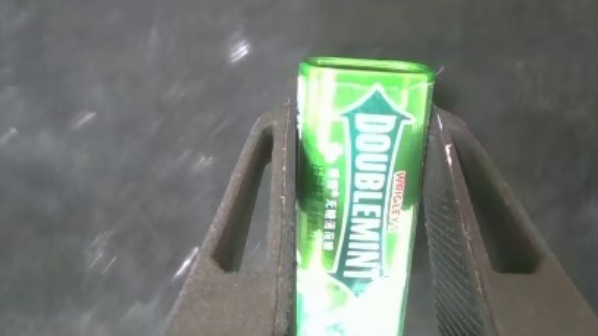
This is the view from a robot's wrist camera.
- Who's farther from the camera here, the surface at (285, 116) or the surface at (37, 31)?
= surface at (37, 31)
- Checking: how far is the surface at (134, 31) from the surface at (512, 235) in inches?
= 4.5
- whether the surface at (134, 31) is farther from the viewer than the surface at (375, 134)
Write 1 for yes and 0 for no.
= 1
- ok so the surface at (476, 94) and the surface at (512, 235), which one is further away from the camera in this shot
= surface at (476, 94)
- Quick one: depth of the surface at (531, 250) in inches?
= 3.3
